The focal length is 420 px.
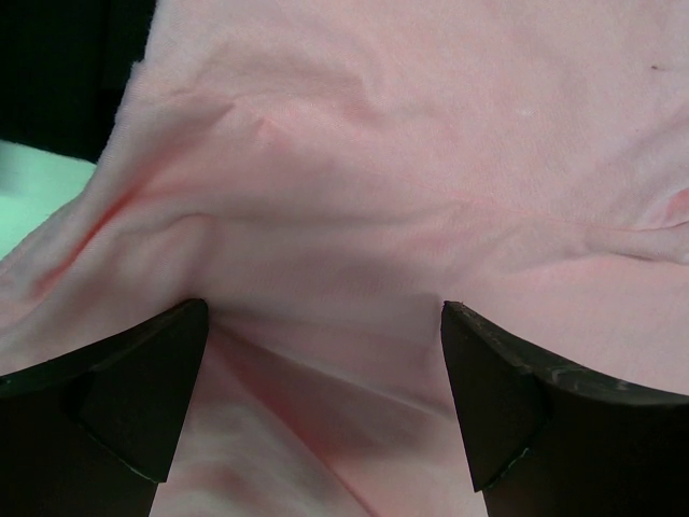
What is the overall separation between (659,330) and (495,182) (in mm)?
92

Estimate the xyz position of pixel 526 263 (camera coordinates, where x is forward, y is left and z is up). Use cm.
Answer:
(15.4, -7.0, 0.0)

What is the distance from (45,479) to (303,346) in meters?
0.090

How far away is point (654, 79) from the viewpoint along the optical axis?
0.142 metres

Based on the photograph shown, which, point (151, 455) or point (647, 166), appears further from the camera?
point (647, 166)

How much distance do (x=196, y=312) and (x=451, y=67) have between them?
4.57 inches

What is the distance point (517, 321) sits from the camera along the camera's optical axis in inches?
6.24

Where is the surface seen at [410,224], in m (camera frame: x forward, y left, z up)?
(0.143, -0.025, 0.013)

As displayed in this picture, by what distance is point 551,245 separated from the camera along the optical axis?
0.501ft

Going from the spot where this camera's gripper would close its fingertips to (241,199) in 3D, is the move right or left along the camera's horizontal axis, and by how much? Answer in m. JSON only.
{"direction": "left", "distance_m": 0.025}

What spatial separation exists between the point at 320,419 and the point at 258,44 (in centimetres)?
13.1

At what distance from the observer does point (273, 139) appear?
132 mm

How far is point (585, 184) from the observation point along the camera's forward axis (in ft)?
0.489

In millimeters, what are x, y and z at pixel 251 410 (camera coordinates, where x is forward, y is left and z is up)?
(156, 31, -55)

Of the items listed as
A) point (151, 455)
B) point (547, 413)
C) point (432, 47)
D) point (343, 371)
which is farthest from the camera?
point (343, 371)

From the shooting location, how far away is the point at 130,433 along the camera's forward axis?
98 millimetres

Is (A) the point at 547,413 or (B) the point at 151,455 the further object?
(B) the point at 151,455

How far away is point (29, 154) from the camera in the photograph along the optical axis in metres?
0.131

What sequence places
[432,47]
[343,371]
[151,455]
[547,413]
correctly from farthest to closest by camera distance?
[343,371] > [432,47] > [151,455] > [547,413]

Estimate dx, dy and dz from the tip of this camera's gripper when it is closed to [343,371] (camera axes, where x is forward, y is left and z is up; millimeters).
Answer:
(5, -8, -23)

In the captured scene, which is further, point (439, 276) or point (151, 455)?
point (439, 276)

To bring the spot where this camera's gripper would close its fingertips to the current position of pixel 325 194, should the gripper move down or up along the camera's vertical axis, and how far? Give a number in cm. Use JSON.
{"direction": "up", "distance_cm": 3.8}

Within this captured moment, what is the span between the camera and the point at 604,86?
0.142 m

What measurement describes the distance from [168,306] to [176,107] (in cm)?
6.6

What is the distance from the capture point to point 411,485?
0.556ft

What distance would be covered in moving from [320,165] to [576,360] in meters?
0.125

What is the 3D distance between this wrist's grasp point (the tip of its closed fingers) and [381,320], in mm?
22
